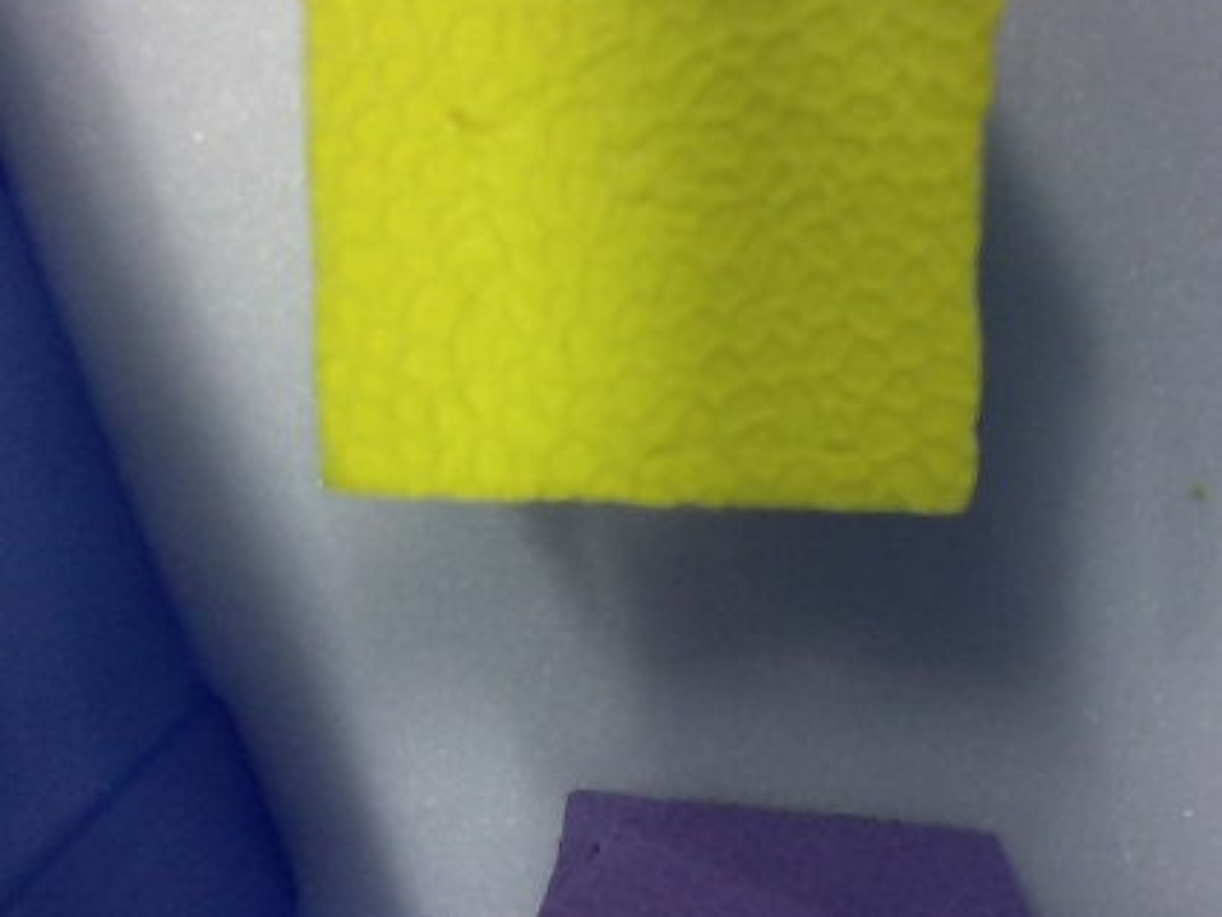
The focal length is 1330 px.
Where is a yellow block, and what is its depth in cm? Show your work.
Location: (655, 160)
Opposite edges: (308, 132), (982, 153)
Size in the image = sqrt((982 - 308)^2 + (153 - 132)^2) = 674 px
Real size: about 5.8 cm
Distance from the camera = focal length * real size / size in the image = 1330 * 5.8 / 674 = 11.4 cm
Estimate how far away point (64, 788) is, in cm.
15.7
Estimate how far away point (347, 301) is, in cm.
11.6
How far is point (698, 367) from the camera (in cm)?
11.8
